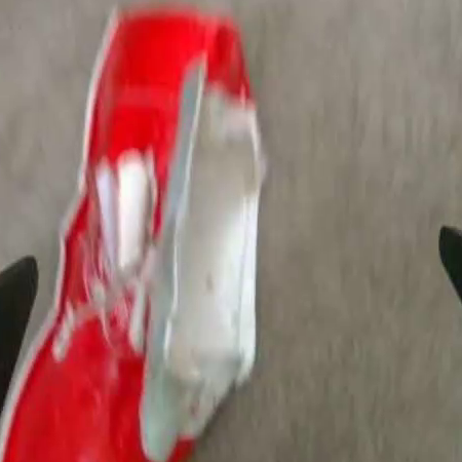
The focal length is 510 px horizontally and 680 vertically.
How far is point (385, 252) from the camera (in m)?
0.213
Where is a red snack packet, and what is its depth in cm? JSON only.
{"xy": [103, 373], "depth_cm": 18.1}
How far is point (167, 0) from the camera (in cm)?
25.7
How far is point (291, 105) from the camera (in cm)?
23.5
